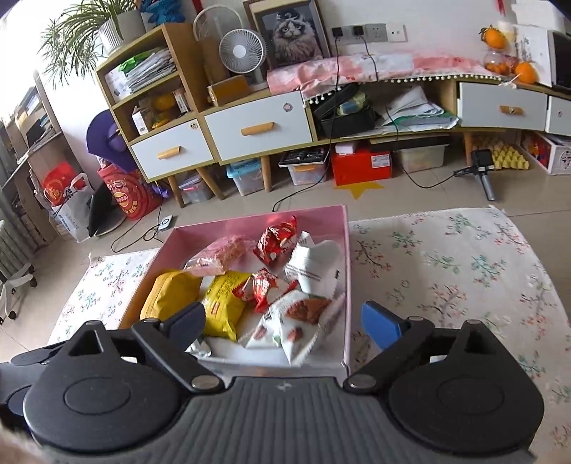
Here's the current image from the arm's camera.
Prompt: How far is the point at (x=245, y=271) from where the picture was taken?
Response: 0.330 metres

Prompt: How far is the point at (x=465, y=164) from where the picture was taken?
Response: 0.878 metres

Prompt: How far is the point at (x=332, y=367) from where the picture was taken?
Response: 0.172 metres

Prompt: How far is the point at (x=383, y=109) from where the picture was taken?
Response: 0.813 metres

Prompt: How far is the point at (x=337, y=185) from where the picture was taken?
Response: 1.008 metres

